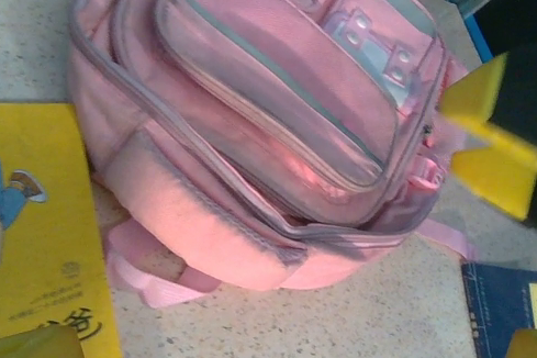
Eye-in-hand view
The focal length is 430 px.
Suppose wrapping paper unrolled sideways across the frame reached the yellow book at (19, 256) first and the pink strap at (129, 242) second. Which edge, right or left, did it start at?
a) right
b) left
b) left

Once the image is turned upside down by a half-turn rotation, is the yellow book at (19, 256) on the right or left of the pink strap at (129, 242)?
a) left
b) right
b) right

